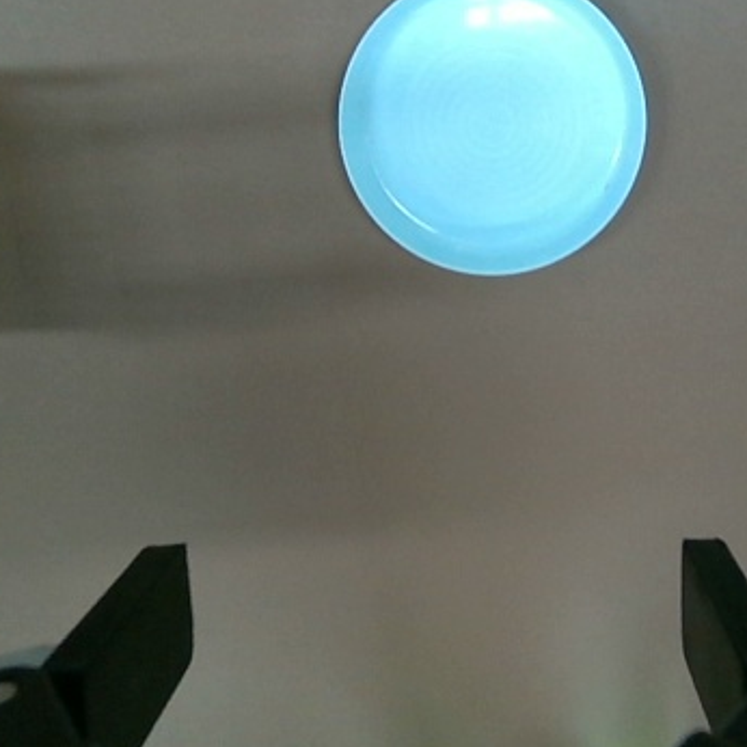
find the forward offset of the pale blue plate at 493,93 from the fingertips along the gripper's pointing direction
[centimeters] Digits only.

36.6

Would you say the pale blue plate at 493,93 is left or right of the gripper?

right

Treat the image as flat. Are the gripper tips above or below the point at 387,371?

below

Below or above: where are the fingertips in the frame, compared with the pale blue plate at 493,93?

below

